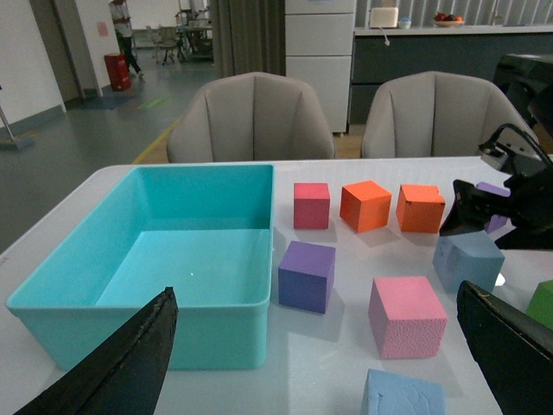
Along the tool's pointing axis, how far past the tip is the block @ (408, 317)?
16.1 centimeters
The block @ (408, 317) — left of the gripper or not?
no
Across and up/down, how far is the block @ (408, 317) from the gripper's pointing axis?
right 12.0 centimeters / down 18.7 centimeters
